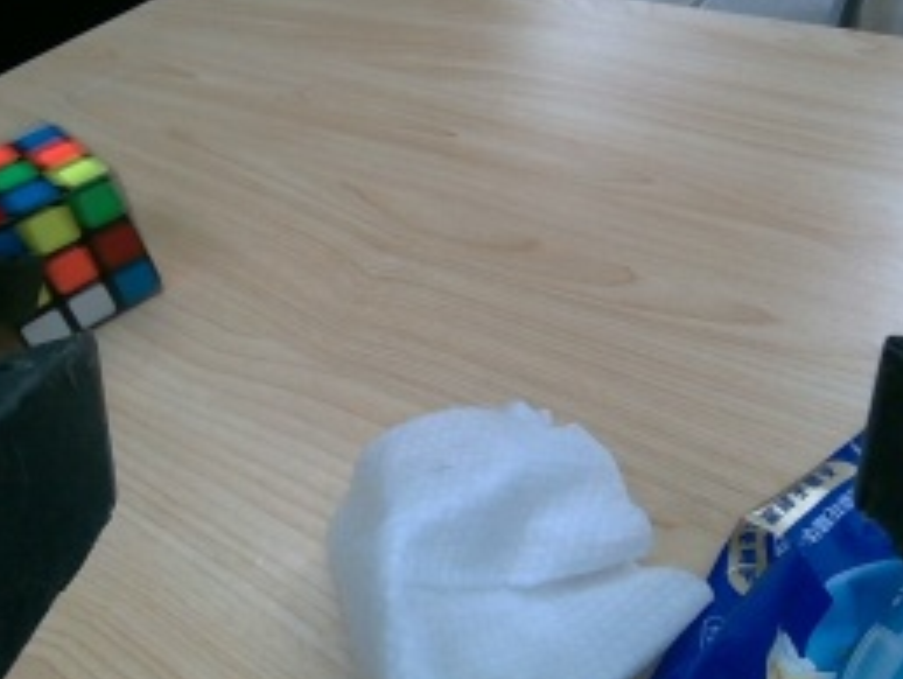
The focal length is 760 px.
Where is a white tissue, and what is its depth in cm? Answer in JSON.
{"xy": [509, 617], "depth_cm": 17.3}
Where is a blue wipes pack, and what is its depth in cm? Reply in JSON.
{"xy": [824, 649], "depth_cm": 15.8}
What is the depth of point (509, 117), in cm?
38.0
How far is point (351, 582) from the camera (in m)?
0.185
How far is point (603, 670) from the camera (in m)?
0.166
